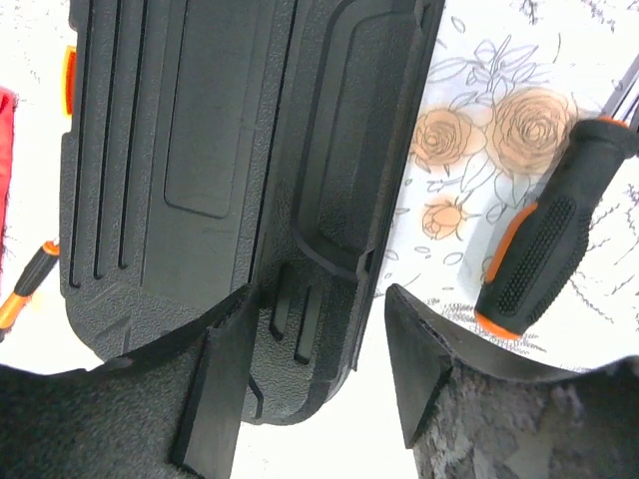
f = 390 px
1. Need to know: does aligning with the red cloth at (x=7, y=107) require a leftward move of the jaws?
Yes
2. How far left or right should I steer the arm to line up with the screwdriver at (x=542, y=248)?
Right: 8.8cm
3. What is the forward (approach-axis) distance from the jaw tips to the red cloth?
14.2cm
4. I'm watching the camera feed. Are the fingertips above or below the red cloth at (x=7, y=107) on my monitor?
Below
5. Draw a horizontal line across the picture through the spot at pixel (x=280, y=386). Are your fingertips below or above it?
Above
